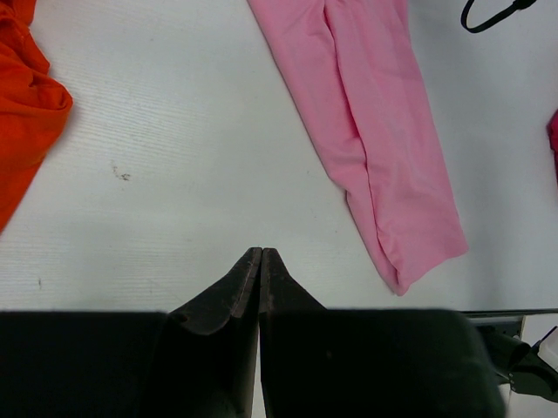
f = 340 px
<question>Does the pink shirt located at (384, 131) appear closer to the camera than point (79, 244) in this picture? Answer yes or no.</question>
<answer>No</answer>
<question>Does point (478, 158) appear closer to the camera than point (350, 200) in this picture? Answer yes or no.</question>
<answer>No</answer>
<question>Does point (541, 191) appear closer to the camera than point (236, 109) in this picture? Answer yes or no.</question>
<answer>No</answer>
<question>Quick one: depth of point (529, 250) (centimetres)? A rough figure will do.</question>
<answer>59 centimetres</answer>
